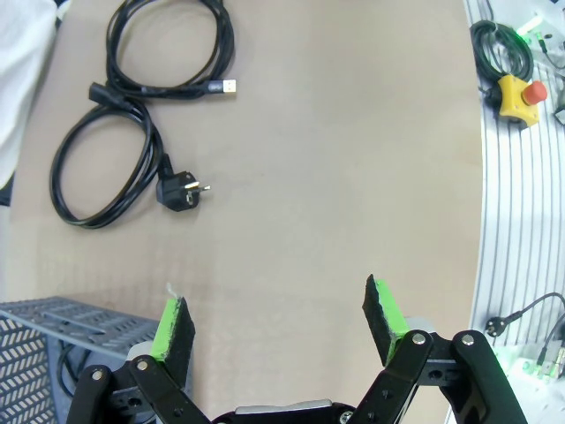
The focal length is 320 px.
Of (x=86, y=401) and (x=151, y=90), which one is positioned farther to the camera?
(x=151, y=90)

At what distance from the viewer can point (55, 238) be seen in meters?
0.32

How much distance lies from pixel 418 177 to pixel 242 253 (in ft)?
0.67

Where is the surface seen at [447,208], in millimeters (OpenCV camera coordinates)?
(180, -9, 324)

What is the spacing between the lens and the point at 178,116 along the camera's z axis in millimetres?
328

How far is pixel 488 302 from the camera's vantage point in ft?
1.50

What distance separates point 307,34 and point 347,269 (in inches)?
10.73

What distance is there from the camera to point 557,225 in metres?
0.47

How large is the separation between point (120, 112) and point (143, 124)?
0.03 m

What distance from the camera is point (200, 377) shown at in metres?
0.31

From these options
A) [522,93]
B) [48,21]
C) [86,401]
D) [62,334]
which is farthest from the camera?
[522,93]

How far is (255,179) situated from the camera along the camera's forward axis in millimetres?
324

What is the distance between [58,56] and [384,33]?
1.459 feet

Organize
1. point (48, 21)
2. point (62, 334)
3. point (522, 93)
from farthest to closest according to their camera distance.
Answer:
point (522, 93), point (48, 21), point (62, 334)

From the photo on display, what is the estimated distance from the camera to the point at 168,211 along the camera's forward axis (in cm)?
32.1

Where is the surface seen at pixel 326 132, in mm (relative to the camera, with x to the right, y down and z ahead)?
(44, -88, 328)

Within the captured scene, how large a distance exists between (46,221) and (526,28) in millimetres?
900

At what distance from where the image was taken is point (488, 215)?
1.530ft

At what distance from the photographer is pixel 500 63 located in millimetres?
482

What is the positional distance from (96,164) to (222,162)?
0.503 ft

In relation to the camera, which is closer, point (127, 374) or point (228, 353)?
point (127, 374)

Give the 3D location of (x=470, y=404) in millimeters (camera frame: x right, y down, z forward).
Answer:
(58, 58, 75)
